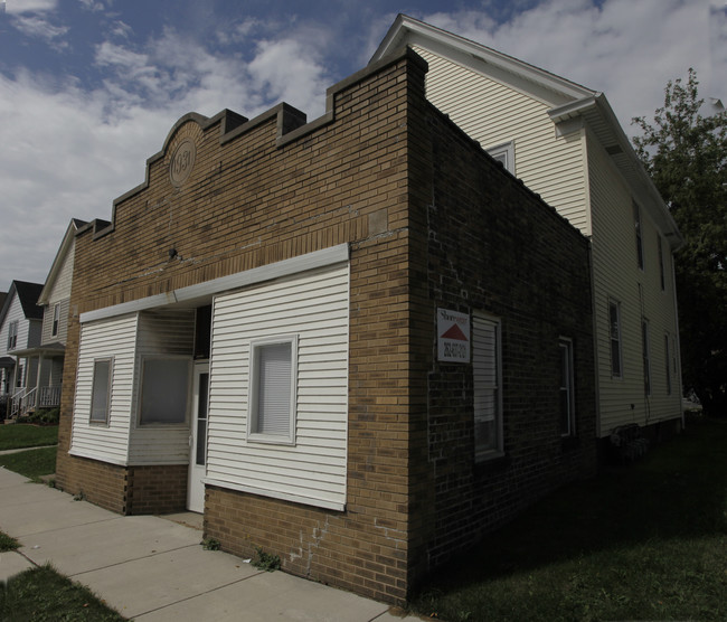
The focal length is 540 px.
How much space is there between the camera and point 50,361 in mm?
28453

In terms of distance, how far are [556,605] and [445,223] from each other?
3.54 m

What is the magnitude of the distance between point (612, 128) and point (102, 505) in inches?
460

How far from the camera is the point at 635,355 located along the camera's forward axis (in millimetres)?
13055

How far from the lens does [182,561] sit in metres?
5.86

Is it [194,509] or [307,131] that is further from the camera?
[194,509]

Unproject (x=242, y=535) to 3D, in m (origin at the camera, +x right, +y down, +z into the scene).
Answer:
(-1.35, 2.49, 6.04)

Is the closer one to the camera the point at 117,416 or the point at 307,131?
the point at 307,131

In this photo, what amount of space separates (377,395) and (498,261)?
265cm

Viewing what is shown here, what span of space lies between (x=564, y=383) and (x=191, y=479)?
598 centimetres

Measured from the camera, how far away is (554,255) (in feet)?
27.7

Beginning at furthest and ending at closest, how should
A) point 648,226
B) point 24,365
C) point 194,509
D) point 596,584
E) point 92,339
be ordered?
point 24,365, point 648,226, point 92,339, point 194,509, point 596,584

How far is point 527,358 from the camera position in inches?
282

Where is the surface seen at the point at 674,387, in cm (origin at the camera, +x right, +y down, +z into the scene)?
(989, 243, 1725)

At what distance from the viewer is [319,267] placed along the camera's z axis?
567cm

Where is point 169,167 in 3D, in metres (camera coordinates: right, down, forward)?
(-3.01, -2.23, 8.44)

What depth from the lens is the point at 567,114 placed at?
10781 millimetres

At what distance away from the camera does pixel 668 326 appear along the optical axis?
17.3m

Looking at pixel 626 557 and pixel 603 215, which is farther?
pixel 603 215

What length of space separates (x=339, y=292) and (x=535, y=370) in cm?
334

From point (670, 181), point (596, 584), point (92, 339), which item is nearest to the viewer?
point (596, 584)

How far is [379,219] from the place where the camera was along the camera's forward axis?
5.21 m

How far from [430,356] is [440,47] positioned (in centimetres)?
1079
